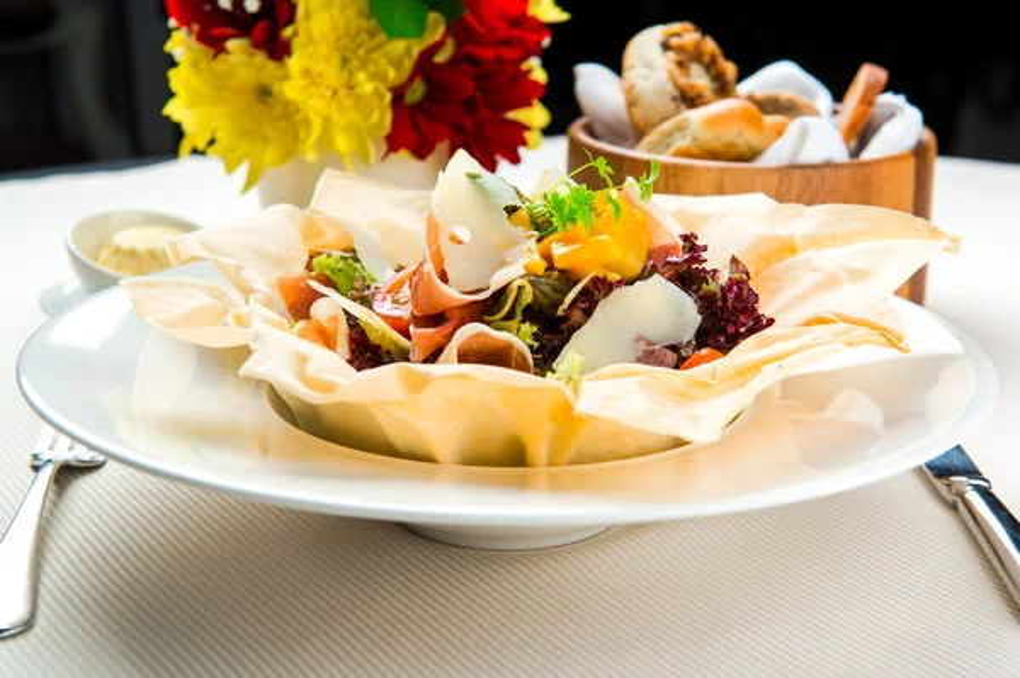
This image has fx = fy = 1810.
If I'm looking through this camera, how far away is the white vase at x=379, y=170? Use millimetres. Approximately 868 millimetres.
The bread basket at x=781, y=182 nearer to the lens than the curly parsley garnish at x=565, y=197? no
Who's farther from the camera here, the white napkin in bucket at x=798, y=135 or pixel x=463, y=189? The white napkin in bucket at x=798, y=135 lies farther out.
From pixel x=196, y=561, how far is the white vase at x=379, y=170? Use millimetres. Around 308 millimetres.
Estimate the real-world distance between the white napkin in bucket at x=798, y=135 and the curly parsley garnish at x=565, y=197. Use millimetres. Looks like 195 millimetres.
